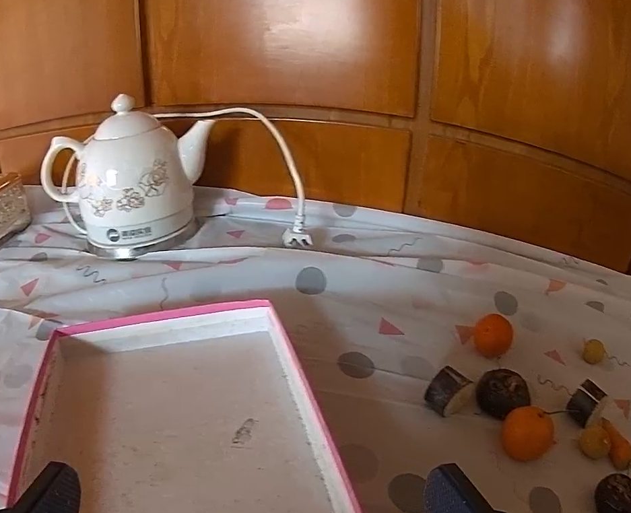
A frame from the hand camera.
camera range to point (450,317) - 405 mm.
the pink tray at (210,480) observed depth - 211 mm.
closer: point (458,264) or point (381,425) - Point (381,425).
lens-to-point (13,122) distance - 592 mm.
point (13,122) to the pink tray at (210,480) straight line - 737 mm.
camera range to point (599,254) - 531 mm.
point (228,169) depth from viewpoint - 586 mm.
